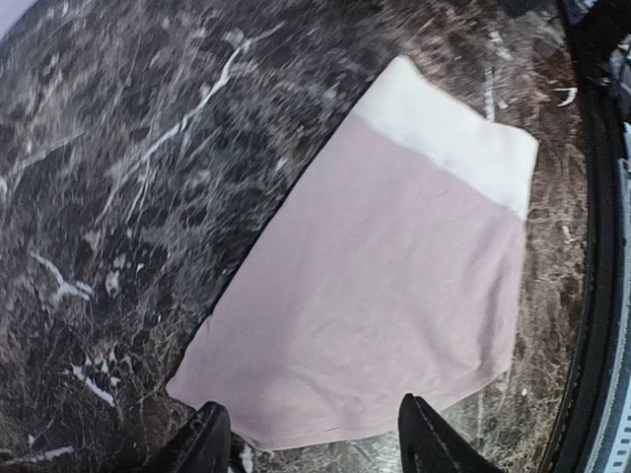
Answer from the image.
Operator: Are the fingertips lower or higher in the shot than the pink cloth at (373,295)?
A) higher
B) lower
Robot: B
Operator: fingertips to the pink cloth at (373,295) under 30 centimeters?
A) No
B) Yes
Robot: B
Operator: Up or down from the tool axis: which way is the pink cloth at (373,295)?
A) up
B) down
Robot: B
